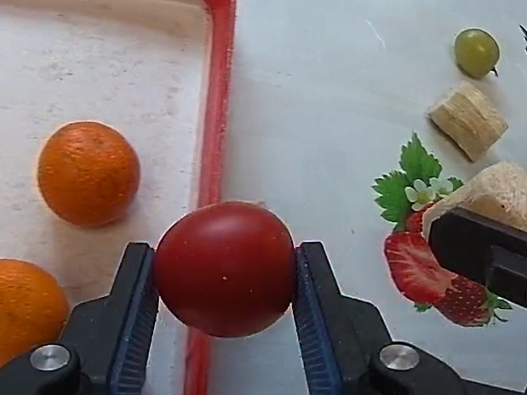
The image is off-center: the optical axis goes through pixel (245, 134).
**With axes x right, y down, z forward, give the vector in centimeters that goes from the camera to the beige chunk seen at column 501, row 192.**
(8.2, 2.1, 13.7)

